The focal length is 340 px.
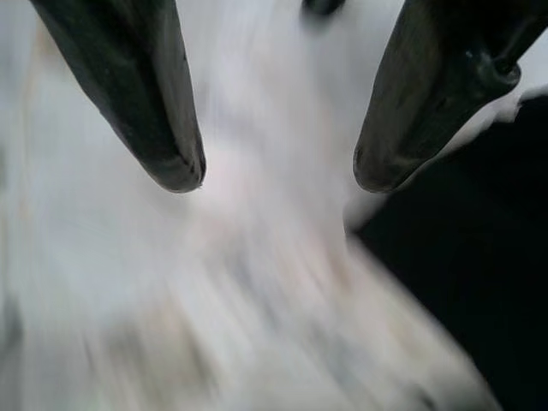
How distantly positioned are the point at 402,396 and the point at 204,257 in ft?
2.12

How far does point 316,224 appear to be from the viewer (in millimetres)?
783

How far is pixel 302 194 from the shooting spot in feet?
2.52

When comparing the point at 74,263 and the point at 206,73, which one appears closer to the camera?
the point at 206,73

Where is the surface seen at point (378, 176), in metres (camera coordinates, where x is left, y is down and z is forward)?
(-0.029, -0.009, 0.095)

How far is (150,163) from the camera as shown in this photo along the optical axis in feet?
0.24

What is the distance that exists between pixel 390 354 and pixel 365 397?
0.509 ft

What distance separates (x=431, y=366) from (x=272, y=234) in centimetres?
53.8

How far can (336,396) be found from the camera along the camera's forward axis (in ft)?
2.99

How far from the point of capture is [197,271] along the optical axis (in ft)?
2.66

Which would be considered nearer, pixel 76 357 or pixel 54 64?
pixel 54 64

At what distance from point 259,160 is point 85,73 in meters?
0.69

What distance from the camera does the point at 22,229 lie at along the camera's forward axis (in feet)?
2.64

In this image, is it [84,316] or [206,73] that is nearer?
[206,73]

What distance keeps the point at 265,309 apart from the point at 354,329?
9.00 inches

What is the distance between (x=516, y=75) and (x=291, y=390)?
983mm

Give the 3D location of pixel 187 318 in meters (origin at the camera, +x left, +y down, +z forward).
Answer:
(0.213, 0.267, 0.845)

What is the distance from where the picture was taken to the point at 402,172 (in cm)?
8.7

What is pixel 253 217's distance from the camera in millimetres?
781

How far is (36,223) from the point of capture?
801 millimetres

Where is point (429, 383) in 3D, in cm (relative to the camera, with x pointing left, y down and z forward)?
(-40.8, 45.2, 88.3)
